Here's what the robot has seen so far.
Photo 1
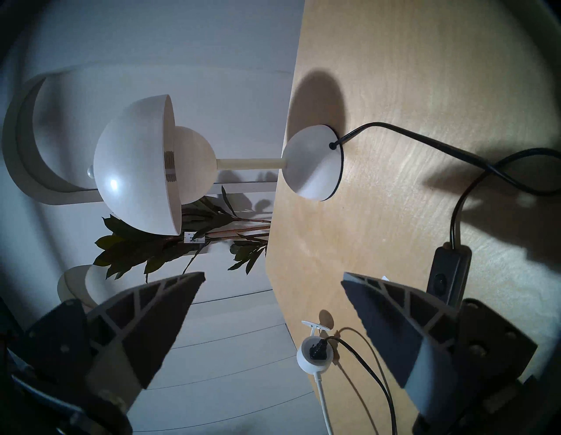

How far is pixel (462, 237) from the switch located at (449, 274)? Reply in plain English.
Roughly 3.3 cm in a straight line.
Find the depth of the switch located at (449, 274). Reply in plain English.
About 15.0 cm from the camera.
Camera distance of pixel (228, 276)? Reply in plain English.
Approximately 206.8 cm.
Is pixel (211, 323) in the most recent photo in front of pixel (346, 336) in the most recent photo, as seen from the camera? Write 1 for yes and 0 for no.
0
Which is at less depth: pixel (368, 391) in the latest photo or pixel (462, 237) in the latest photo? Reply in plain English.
Pixel (462, 237) in the latest photo is the nearer one.
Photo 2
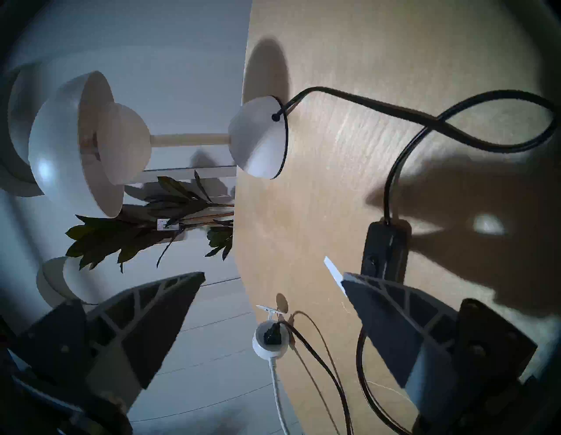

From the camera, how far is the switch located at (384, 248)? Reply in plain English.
Close to 13.7 cm.
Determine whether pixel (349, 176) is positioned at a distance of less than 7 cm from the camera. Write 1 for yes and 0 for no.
0
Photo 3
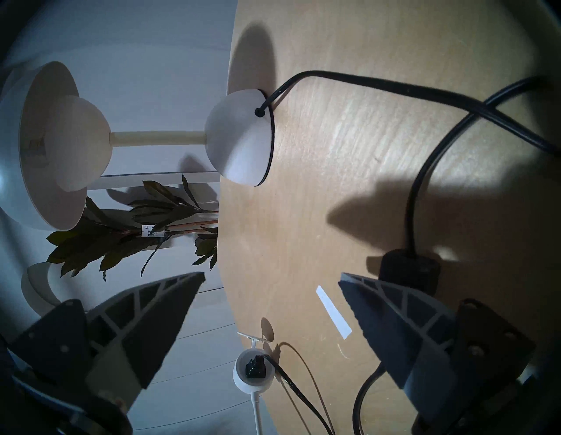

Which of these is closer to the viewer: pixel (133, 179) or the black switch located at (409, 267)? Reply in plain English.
Pretty sure it's the black switch located at (409, 267).
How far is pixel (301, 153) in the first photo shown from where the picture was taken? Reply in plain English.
29.5 cm from the camera.
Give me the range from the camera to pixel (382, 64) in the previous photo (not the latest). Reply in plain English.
It's roughly 13.3 cm from the lens.
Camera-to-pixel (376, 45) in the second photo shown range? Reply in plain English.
I'd say 13.2 cm.
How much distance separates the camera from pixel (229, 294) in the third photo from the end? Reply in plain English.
Roughly 221.9 cm from the viewpoint.
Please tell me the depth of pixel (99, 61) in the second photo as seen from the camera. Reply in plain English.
It's roughly 93.5 cm from the lens.
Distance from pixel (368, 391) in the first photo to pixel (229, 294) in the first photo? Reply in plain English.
213.6 cm or so.
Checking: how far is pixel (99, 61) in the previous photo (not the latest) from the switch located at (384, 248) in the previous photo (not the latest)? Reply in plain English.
I get 162.3 cm.
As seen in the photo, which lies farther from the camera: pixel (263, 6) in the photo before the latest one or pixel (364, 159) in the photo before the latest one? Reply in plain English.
Pixel (263, 6) in the photo before the latest one, by depth.
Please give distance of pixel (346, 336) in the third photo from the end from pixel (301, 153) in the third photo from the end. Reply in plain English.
28.1 cm or so.
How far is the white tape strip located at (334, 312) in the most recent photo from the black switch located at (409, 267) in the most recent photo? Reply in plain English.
That's roughly 9.1 cm.
